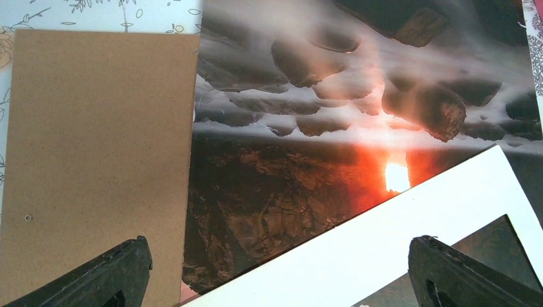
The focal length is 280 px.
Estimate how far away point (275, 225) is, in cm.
18.4
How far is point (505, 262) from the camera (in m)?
0.21
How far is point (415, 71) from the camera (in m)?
0.23
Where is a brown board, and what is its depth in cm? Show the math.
Position in the image: (100, 130)
Opposite edges: (6, 163), (187, 176)
Apparent span = sqrt((187 - 6)^2 + (176 - 163)^2) = 181 px
Real span ≈ 10.5 cm
Depth = focal length * real span / apparent span = 280 * 10.5 / 181 = 16.2 cm
